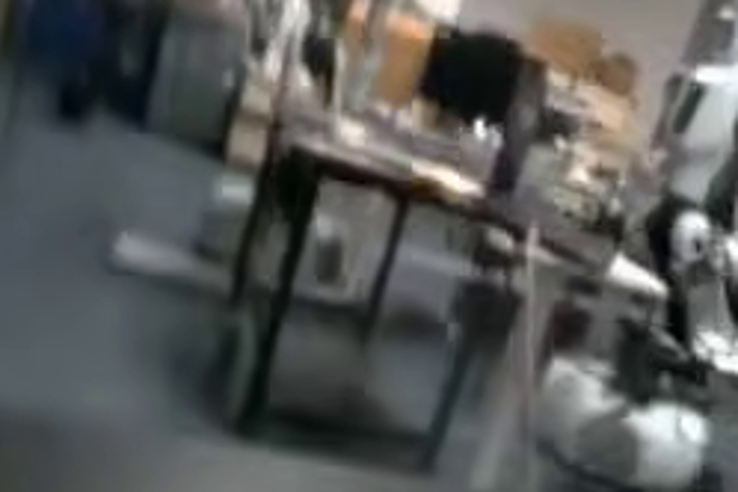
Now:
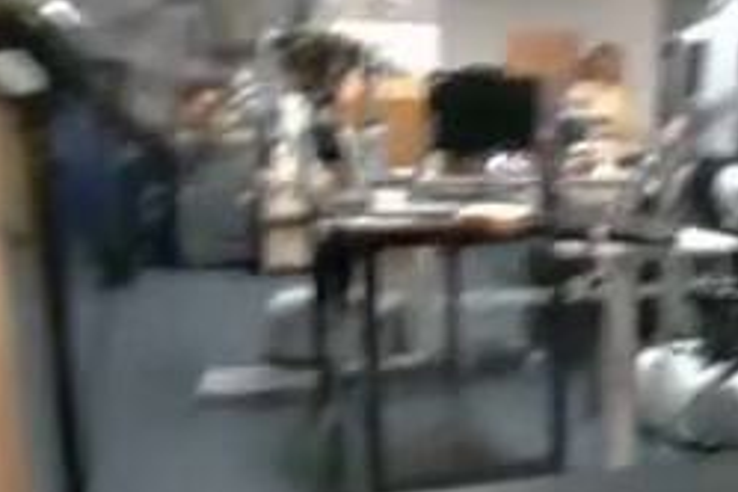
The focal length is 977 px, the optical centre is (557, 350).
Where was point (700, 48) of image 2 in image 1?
[703, 91]
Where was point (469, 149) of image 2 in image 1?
[455, 111]
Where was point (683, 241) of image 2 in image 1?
[614, 271]
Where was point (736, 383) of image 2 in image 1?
[634, 421]
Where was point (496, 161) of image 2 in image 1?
[482, 131]
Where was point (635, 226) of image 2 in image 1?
[575, 241]
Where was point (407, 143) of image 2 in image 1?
[398, 83]
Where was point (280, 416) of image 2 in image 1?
[182, 305]
